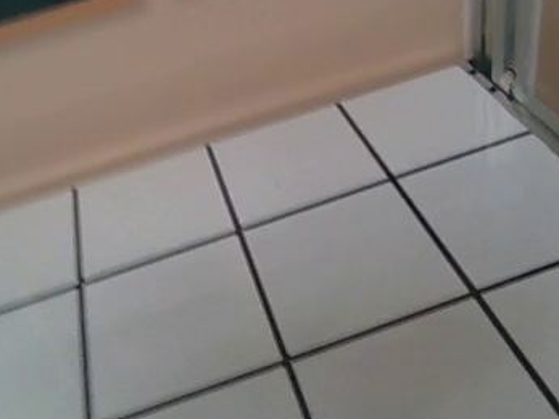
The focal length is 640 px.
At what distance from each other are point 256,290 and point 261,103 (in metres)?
0.183

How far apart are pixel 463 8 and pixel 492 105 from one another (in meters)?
0.100

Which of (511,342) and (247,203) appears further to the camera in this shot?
(247,203)

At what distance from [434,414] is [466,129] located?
207 millimetres

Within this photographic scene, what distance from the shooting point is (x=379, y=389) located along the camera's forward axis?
29.4 cm

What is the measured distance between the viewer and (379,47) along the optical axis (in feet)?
1.602

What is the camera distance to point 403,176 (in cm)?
39.8

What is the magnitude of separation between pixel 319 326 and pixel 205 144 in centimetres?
18.8

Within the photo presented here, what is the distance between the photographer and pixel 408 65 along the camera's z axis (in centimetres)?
50.2

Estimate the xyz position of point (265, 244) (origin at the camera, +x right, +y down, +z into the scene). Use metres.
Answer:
(-0.009, 0.020, 0.376)

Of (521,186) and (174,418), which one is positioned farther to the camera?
(521,186)

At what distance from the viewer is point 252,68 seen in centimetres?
46.9

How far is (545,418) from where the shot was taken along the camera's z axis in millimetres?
271

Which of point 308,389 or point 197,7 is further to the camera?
point 197,7

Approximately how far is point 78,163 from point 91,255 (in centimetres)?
10.5

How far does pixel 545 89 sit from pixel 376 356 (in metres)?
0.280

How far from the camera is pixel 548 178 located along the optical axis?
374 mm

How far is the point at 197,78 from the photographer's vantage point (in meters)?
0.461

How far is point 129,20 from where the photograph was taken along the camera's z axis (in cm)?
42.6

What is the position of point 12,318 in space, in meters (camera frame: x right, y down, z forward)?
(-0.156, 0.063, 0.366)

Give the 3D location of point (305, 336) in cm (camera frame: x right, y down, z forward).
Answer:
(1.3, 6.3, 32.2)
